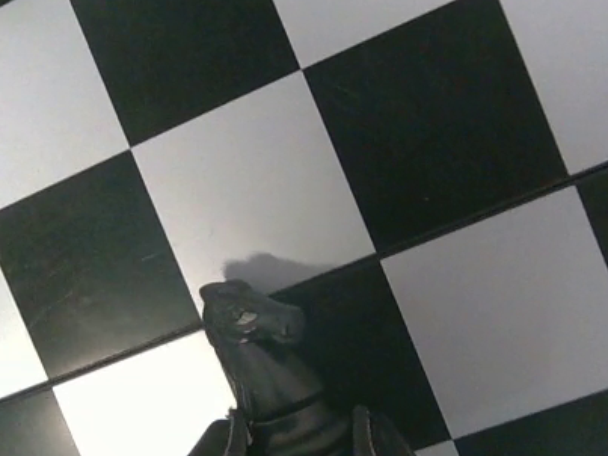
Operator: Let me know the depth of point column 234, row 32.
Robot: About 9.5 cm from the camera.
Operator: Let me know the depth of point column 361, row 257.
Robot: About 9.6 cm from the camera.
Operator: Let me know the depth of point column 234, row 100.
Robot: About 9.6 cm from the camera.
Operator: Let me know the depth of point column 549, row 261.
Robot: About 9.2 cm from the camera.
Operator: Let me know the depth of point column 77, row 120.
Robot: About 10.0 cm from the camera.
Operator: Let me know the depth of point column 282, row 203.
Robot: About 9.6 cm from the camera.
